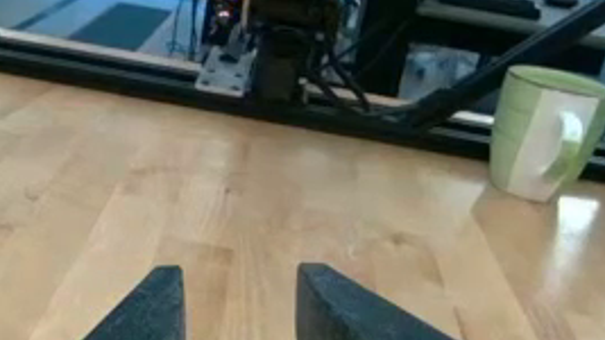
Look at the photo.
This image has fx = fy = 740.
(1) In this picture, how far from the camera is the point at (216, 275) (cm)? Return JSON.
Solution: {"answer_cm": 45.4}
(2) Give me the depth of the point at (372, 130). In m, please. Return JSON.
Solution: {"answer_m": 0.761}
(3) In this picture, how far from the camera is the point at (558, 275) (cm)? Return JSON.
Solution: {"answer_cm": 56.2}
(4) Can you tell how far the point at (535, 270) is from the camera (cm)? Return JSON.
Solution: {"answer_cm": 56.2}
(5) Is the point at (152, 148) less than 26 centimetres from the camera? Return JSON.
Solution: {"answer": false}
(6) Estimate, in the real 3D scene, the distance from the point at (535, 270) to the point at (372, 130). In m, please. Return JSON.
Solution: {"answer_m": 0.248}
